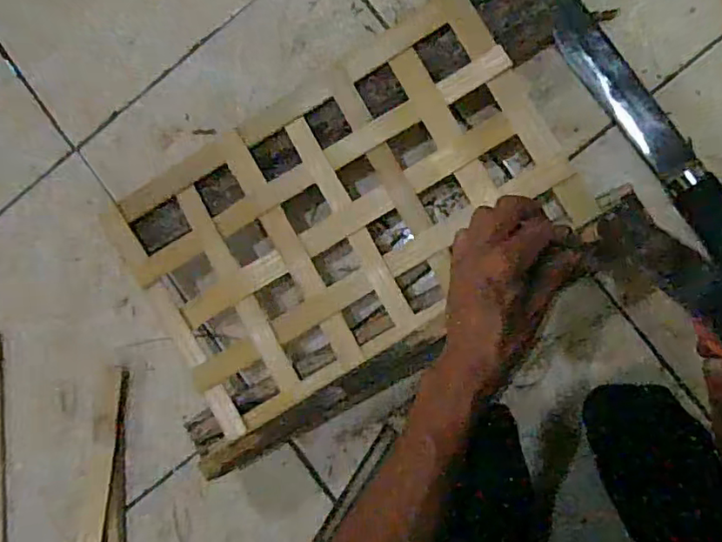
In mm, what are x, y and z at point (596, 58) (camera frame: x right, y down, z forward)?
(198, -179, 468)

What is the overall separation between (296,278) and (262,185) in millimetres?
81

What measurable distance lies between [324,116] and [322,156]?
32mm

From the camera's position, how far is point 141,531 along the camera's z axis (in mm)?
557

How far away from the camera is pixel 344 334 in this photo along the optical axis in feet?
1.55

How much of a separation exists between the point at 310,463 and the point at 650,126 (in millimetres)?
408

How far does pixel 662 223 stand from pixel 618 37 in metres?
0.16

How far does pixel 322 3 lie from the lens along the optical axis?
52.1 centimetres

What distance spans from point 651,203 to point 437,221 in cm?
18.1

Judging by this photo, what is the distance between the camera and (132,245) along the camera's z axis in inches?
19.72

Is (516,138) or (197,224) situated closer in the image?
(516,138)

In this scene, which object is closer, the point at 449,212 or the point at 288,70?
the point at 449,212

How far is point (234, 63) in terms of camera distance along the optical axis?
1.773 feet

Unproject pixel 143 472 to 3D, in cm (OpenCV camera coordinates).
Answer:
(-19.6, 18.3, 56.0)

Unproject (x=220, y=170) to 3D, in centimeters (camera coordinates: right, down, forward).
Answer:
(-11.4, -8.3, 48.8)

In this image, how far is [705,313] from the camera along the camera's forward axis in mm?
439

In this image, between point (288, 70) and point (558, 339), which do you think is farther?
point (288, 70)

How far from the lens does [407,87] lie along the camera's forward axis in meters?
0.46

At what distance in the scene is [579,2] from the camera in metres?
0.48

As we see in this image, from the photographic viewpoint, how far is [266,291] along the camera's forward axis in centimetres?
47.7

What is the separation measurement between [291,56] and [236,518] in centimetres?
41.8
